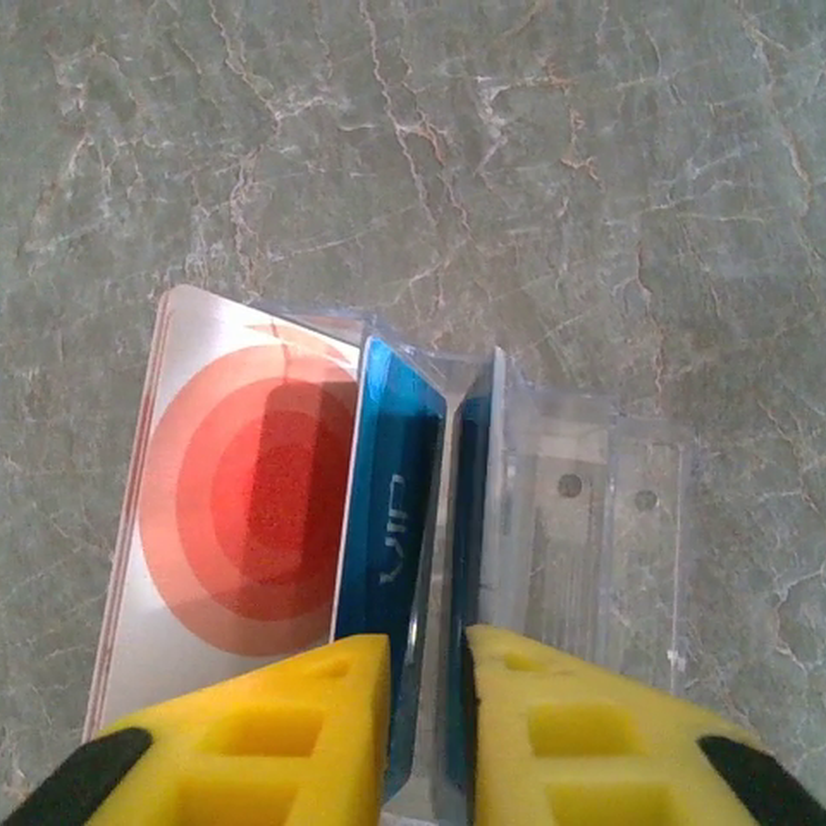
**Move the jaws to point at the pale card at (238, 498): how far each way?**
left: 2.9 centimeters, then up: 1.2 centimeters

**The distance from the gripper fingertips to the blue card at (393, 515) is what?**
3.7 centimeters

